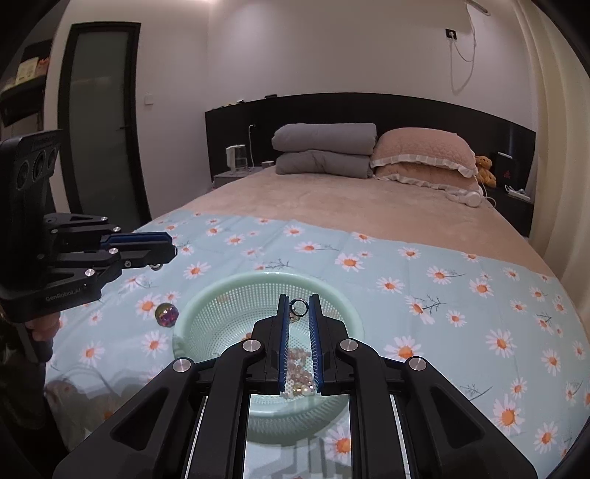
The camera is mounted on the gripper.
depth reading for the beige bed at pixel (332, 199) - 85.7 centimeters
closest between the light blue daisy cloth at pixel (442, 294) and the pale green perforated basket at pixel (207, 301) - the pale green perforated basket
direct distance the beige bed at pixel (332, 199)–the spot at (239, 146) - 118.0 centimeters
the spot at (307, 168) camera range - 132.3 centimeters
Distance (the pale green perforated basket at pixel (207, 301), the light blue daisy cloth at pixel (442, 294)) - 39.4 centimeters
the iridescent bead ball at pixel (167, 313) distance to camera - 31.8 centimeters
